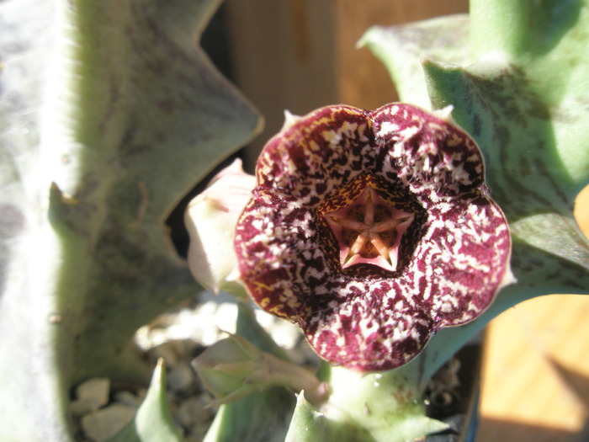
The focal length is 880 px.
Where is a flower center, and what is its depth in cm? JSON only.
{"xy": [368, 231], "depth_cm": 10.2}
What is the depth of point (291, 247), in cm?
8.8
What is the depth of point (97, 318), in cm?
12.1
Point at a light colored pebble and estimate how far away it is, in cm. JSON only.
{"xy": [91, 396], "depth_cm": 12.2}
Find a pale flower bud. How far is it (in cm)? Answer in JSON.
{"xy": [218, 228], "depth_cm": 9.5}
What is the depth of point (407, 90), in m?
0.11
